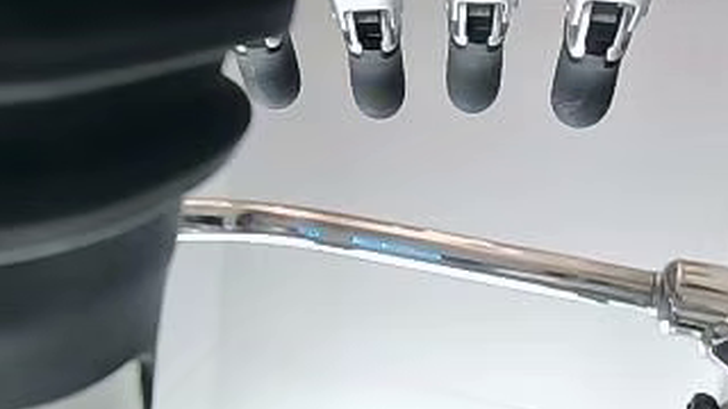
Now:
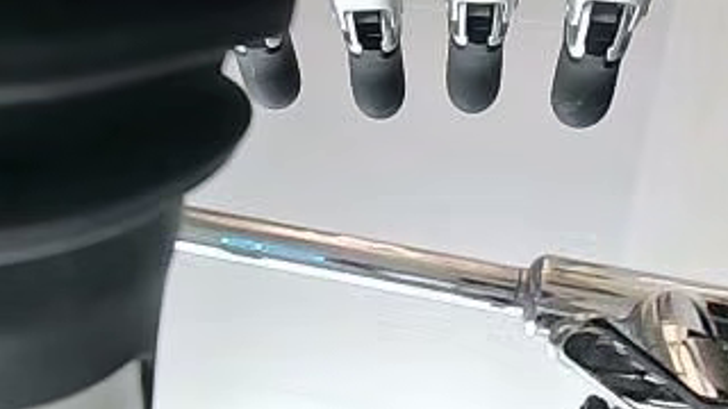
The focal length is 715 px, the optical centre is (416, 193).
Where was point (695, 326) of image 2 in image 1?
out of view
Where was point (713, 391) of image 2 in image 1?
out of view
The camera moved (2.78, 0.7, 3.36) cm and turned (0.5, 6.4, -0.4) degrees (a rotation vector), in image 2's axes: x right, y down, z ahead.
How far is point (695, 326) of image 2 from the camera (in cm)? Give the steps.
In image 1: out of view, so can't triangulate
Estimated depth ~ 32.3 cm
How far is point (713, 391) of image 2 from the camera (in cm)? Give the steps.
In image 1: out of view, so can't triangulate
Estimated depth ~ 29.0 cm
